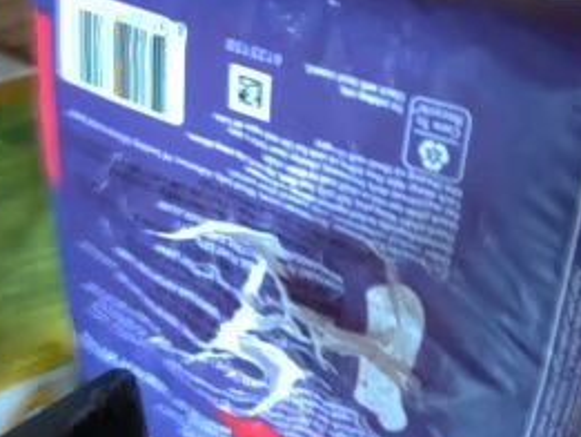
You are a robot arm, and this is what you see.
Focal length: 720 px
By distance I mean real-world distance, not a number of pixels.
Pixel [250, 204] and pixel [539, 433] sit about 6 cm from each other.
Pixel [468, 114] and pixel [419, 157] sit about 1 cm from each other.
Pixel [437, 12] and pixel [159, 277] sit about 8 cm from each other.
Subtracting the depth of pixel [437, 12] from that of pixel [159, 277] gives 5 cm.
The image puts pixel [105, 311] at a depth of 17 cm.
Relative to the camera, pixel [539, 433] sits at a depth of 11 cm.
